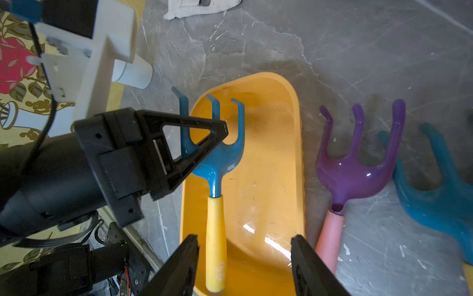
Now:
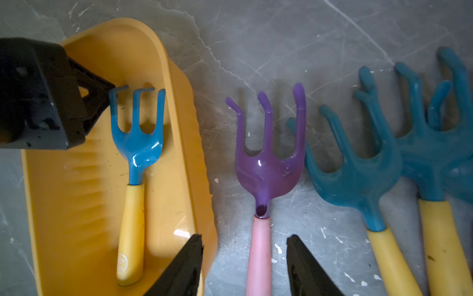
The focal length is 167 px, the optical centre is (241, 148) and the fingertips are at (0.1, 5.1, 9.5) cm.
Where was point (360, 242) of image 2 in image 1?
[451, 276]
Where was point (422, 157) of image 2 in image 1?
out of view
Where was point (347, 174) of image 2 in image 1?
[446, 197]
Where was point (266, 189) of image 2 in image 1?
[344, 190]
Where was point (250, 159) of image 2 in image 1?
[332, 161]
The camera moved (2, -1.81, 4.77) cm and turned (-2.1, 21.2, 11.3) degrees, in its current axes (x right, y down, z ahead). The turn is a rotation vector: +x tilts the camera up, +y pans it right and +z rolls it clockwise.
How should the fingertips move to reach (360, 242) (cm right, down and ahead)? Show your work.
Same point in image 1: (451, 276)
Lens distortion: small
Without the rotation = (451, 276) rotated by (2.1, -21.2, -11.3) degrees = (349, 207)
Parallax in y = 207 - 242 = -35 px
Pixels from centre = 207 - 148 = 59 px
Depth = (focal length * move down - pixels from centre * move ahead) / parallax = (167 * (-1.81) - 59 * 4.77) / (-35) = (-302.27 - 281.43) / (-35) = -583.7 / (-35) = 16.7 cm
Right of the camera ≈ 12.0 cm
Down from the camera ≈ 8.8 cm
From the fingertips = (right, down, depth) - fingertips = (12.0, 8.8, 16.7) - (0.1, 5.1, 9.5) = (11.9, 3.7, 7.2) cm
Is that point where the fingertips would close? no
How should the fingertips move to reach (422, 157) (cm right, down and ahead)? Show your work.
Same point in image 1: out of view, so can't triangulate
Estimated depth ≈ 14.0 cm
Right of the camera = (x - centre x) * depth / focal length = (422 - 241) * 14.0 / 167 = 15.2 cm
Down from the camera = (y - centre y) * depth / focal length = (157 - 148) * 14.0 / 167 = 0.8 cm
From the fingertips = (right, down, depth) - fingertips = (15.2, 0.8, 14.0) - (0.1, 5.1, 9.5) = (15.1, -4.3, 4.5) cm
Is that point where the fingertips would close? no
